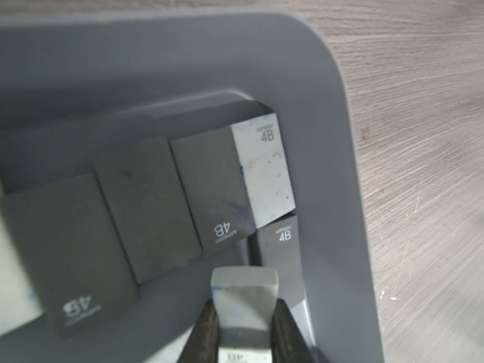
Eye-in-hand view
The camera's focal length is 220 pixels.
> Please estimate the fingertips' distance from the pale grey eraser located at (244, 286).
The fingertips are 28 mm from the pale grey eraser located at (244, 286).
